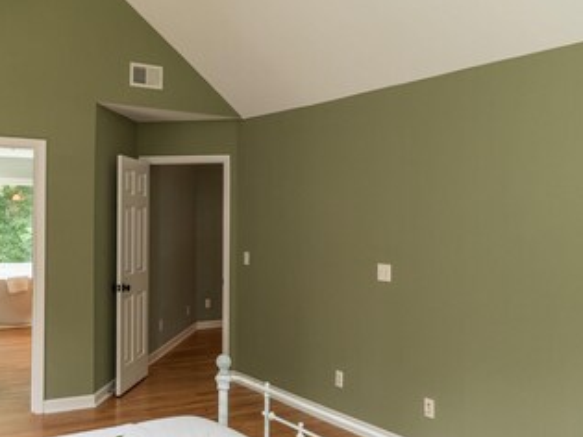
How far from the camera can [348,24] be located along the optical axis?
399 centimetres

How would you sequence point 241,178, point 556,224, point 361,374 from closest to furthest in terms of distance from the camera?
point 556,224, point 361,374, point 241,178

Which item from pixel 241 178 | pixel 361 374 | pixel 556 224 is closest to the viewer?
pixel 556 224

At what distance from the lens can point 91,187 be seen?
186 inches

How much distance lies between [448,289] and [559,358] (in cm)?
74

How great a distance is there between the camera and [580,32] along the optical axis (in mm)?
3300

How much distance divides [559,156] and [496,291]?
79 centimetres

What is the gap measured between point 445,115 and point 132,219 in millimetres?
2716

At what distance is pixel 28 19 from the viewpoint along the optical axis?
446 centimetres

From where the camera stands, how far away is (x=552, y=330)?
136 inches

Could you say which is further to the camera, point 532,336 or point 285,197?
point 285,197

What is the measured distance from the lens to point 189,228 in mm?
7866

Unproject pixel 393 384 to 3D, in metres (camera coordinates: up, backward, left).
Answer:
(-1.09, -4.26, -0.65)

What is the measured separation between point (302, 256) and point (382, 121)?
1.24 meters

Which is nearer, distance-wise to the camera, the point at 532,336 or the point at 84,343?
the point at 532,336

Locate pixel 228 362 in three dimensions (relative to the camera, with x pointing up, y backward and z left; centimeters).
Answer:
(-59, -256, 26)

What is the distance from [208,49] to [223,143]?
3.20 feet

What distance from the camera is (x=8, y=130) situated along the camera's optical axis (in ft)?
14.3

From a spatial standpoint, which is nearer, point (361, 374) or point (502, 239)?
point (502, 239)

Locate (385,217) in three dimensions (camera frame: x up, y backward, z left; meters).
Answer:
(0.00, -4.35, -0.61)

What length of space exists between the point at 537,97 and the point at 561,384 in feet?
4.84

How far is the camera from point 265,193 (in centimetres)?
538

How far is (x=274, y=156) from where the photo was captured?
527 cm
